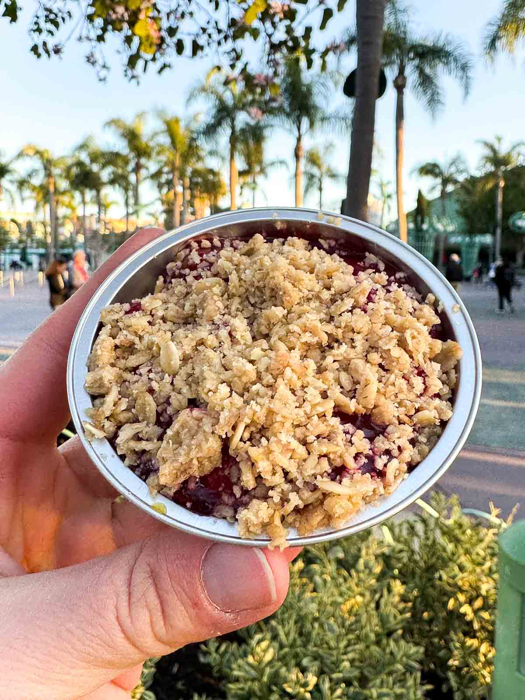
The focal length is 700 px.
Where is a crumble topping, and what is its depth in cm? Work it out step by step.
Pixel: (272, 382)
Edges: (87, 388), (454, 376)
Apparent span = √((454 − 87)² + (388 − 376)²) = 367 px
Physical span ≈ 8.4 cm
Distance = focal length × physical span / apparent span = 700 × 8.4 / 367 = 16.0 cm
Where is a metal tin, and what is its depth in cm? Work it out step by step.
Pixel: (277, 225)
Edges: (70, 356), (479, 359)
Apparent span = √((479 − 70)² + (359 − 356)²) = 409 px
Physical span ≈ 9.6 cm
Distance = focal length × physical span / apparent span = 700 × 9.6 / 409 = 16.4 cm
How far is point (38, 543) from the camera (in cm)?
17.6
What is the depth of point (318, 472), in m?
0.158
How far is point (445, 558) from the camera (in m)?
0.186
